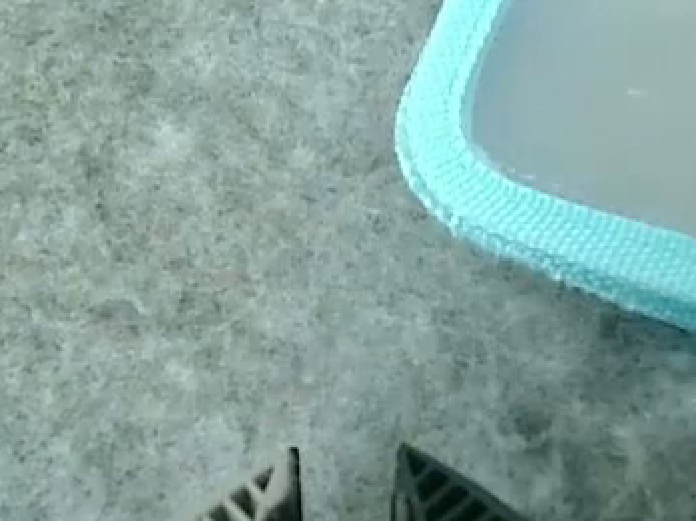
Depth of pixel (269, 25) from the viewer?

around 0.175 metres

Depth of pixel (628, 181) from the viewer?

around 0.156 metres

Depth of pixel (376, 137) from the viewer?

around 0.164 metres

Depth of pixel (390, 169) from the viewer?

around 0.162 metres

